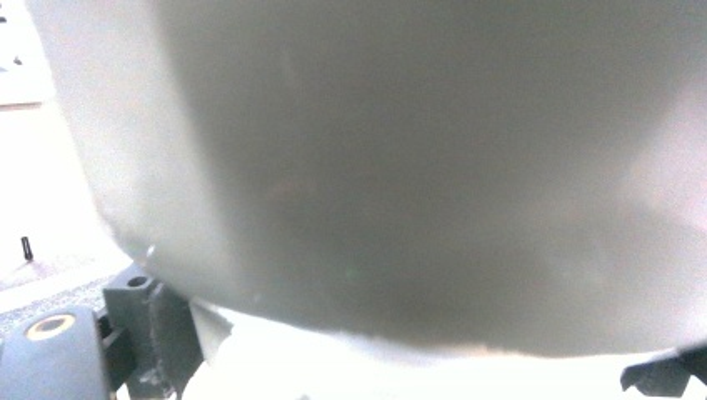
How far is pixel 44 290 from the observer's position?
3.632 ft

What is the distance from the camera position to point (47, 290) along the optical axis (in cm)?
110.9

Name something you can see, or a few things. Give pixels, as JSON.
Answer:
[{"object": "tumbler", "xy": [401, 167]}]
